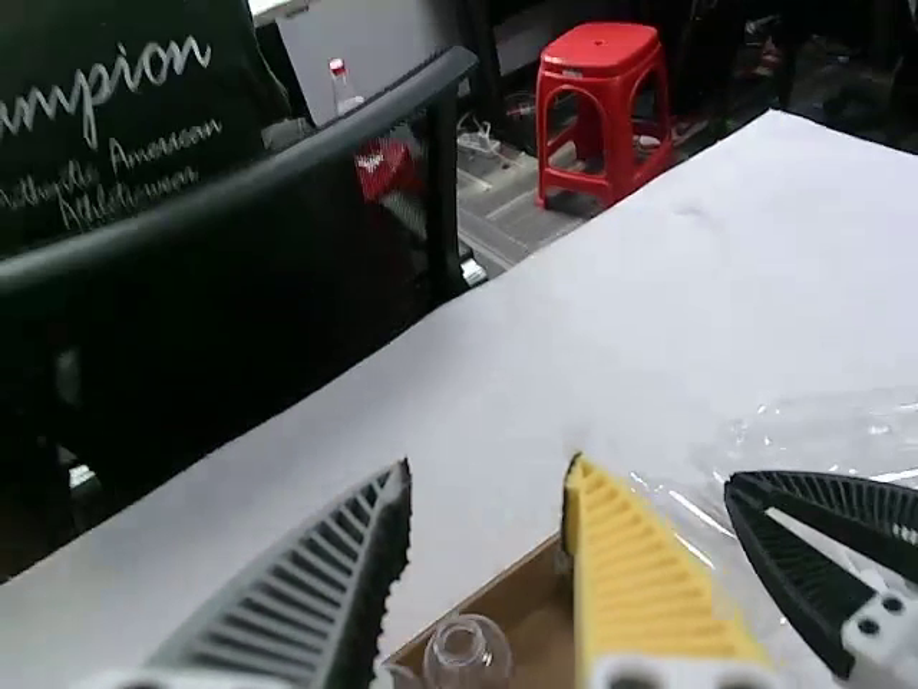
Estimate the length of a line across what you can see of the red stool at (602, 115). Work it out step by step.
Real size: about 38.3 cm
Opposite edges: (535, 115), (670, 115)
Size in the image = 670 - 535 = 135 px
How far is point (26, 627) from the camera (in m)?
0.436
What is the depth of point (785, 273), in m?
0.521
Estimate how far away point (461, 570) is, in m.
0.402
